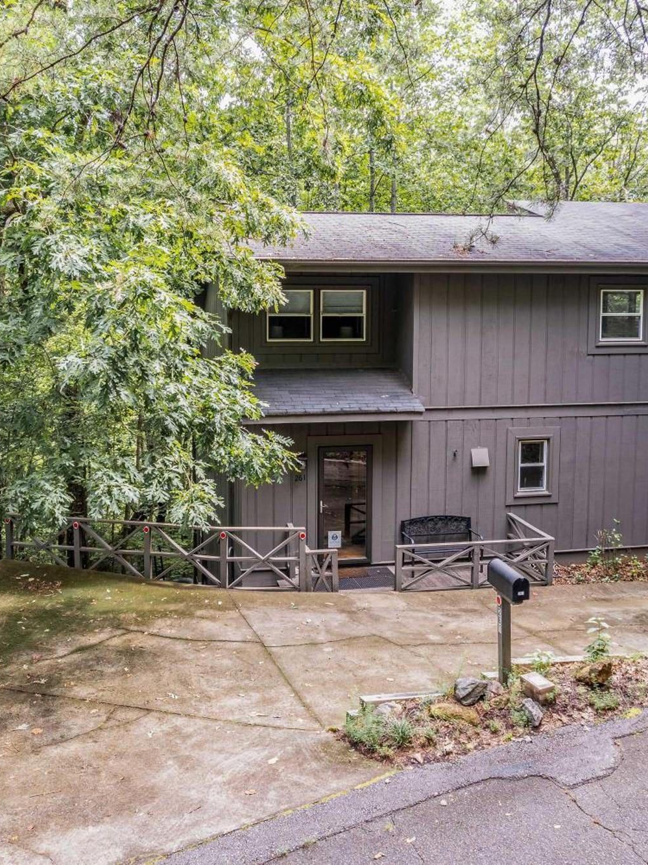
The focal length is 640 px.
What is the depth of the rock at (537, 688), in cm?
428.1
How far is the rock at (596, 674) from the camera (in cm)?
445.3
